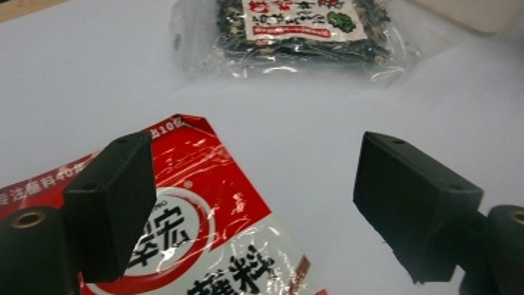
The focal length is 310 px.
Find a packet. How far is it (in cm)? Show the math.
Position in the image: (244, 33)
Endpoints: (174, 35), (404, 35)
Size in the image = 404 - 174 = 230 px
True size ≈ 24.0 cm
Distance from the camera = focal length · true size / size in the image = 310 · 24.0 / 230 = 32.3 cm
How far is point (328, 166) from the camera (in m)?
0.247
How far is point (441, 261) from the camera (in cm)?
7.8
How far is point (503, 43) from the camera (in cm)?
35.7
